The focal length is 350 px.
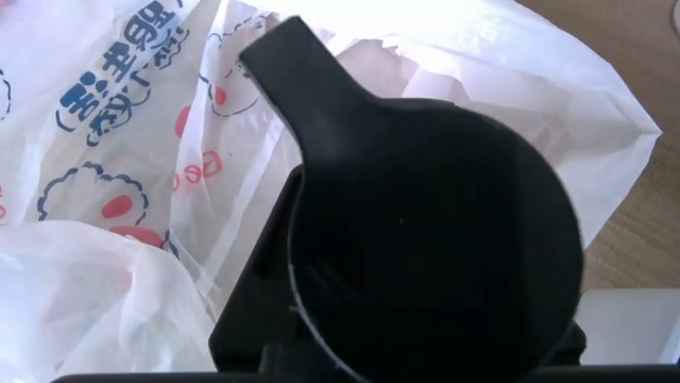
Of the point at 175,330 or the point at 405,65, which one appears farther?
the point at 405,65

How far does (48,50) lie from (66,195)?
8.2 cm

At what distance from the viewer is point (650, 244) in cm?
17.9

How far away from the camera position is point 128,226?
7.90 inches

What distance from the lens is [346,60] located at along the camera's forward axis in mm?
229

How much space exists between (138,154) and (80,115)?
42mm

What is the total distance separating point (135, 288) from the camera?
170 mm

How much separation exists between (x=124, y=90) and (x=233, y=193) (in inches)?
3.99

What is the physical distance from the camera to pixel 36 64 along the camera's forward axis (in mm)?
184

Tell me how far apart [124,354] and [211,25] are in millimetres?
205

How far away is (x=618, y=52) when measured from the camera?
0.227 meters

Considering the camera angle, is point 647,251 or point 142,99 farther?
point 142,99

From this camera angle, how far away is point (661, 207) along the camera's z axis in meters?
0.186

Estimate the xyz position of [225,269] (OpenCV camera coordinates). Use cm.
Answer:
(-6.3, 4.3, 19.1)

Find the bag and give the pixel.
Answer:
[106,160]

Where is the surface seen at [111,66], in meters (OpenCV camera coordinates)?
(-0.145, -0.079, 0.219)

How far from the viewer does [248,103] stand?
0.226 meters
